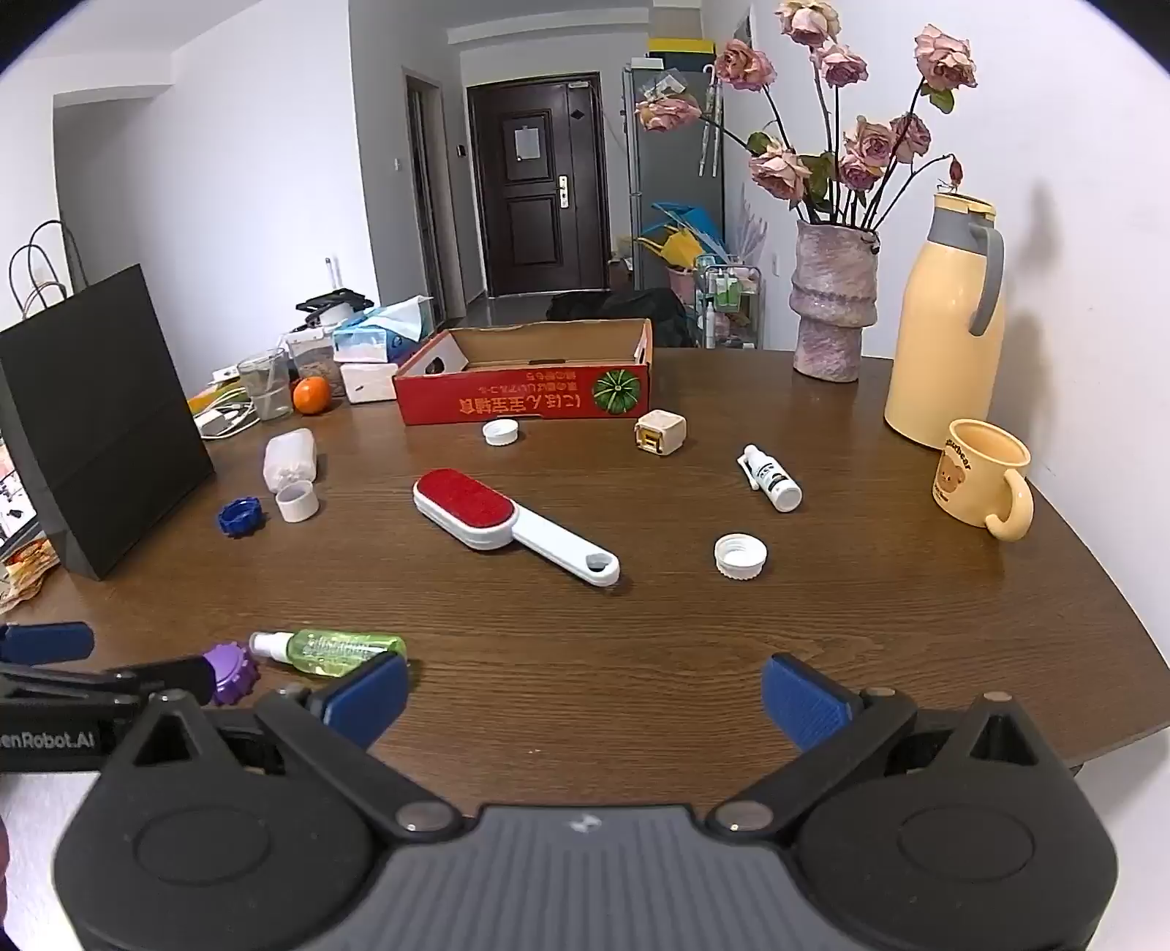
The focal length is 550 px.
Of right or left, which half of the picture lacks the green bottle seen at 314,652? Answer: Right
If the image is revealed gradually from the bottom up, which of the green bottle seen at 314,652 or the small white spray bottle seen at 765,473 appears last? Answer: The small white spray bottle
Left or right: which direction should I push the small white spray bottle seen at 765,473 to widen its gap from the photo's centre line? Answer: Right
